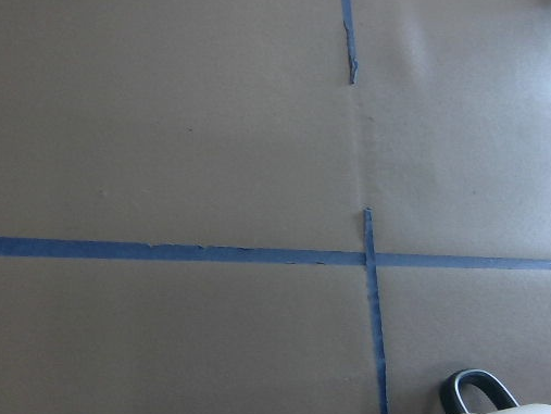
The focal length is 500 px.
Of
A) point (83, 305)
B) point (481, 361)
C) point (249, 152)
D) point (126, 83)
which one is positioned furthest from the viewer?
point (481, 361)

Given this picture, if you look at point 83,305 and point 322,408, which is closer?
point 83,305

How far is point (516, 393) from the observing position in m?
0.427

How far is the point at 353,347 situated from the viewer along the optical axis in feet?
1.162

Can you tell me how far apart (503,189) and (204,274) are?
1.063 ft

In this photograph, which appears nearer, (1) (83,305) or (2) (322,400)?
(1) (83,305)

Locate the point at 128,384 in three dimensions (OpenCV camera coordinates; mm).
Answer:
(-79, 95, 277)

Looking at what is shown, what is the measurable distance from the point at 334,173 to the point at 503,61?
0.295m

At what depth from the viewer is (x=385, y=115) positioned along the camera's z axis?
428mm

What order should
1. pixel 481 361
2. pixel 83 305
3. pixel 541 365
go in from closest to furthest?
pixel 83 305, pixel 481 361, pixel 541 365

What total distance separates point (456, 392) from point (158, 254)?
0.235 meters

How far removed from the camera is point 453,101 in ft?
1.579

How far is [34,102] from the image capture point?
286mm

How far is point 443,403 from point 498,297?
0.408 ft

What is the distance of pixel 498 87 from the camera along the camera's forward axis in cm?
52.6

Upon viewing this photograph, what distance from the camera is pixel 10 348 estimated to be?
25.4cm

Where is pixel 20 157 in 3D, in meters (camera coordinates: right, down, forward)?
(-0.138, -0.027, 0.276)

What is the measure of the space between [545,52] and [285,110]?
406 millimetres

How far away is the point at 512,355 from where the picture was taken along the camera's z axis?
1.426 ft

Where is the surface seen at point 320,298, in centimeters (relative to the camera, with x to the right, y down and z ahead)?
(3.1, 6.3, 35.0)

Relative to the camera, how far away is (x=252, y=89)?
0.363m

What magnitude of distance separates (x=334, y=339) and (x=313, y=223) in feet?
0.267

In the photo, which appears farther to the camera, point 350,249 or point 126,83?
point 350,249
